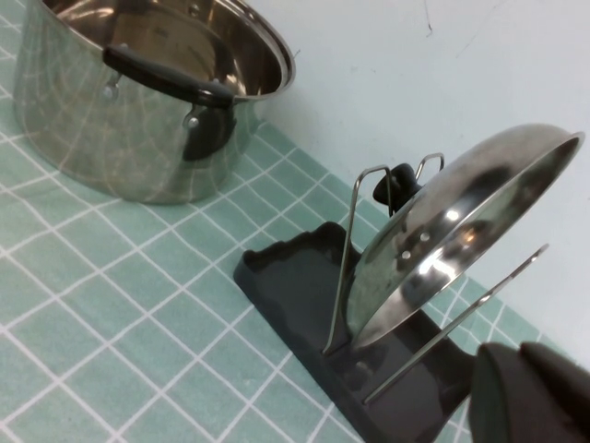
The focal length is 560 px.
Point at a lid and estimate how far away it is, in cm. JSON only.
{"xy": [472, 202], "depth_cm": 29.7}
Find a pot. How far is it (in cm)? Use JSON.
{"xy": [140, 94], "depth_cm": 39.0}
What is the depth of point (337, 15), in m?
0.582
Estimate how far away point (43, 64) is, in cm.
42.0
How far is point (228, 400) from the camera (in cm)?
38.3
